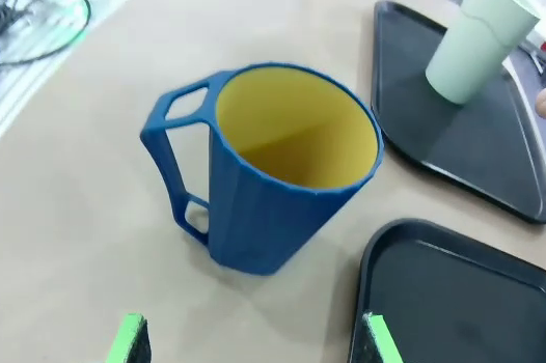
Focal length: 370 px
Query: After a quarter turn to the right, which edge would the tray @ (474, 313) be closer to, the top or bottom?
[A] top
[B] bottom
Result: [B]
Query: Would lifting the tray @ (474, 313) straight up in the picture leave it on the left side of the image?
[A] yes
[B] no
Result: [B]
